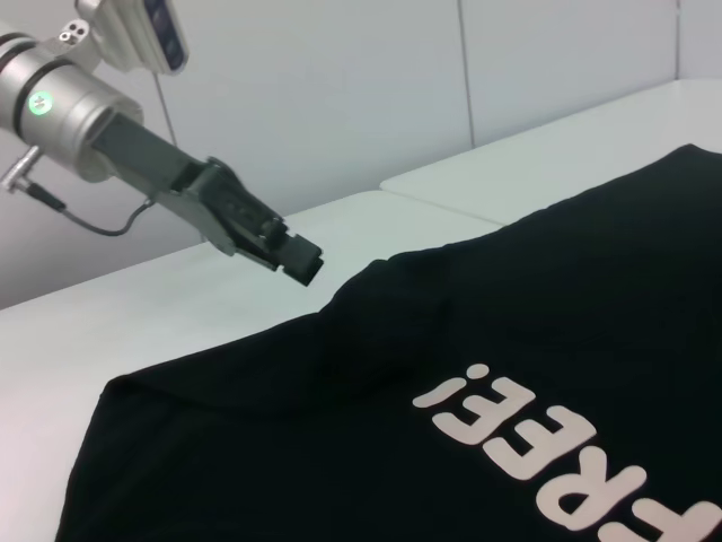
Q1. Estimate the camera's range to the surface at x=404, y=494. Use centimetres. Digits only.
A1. 32.8

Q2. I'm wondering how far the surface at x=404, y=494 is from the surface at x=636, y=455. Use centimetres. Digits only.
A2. 11.0

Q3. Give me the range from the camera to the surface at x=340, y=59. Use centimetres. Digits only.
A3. 83.0

